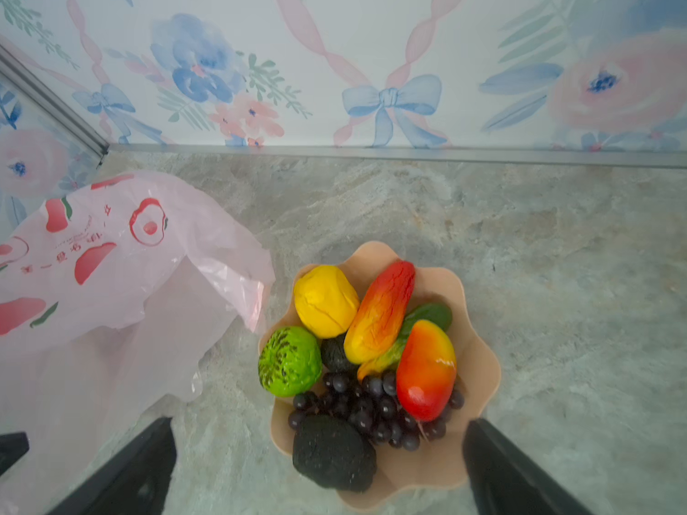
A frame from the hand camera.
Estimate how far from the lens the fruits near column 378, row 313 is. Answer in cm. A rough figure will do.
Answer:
~32cm
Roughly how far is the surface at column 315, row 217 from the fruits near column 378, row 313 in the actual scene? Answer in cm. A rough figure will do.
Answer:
~23cm
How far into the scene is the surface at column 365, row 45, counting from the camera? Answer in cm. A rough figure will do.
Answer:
~41cm
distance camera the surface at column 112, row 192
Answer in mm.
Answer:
~368mm
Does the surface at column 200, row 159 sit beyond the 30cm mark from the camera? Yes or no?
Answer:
yes
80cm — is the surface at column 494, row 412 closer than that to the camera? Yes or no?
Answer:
yes
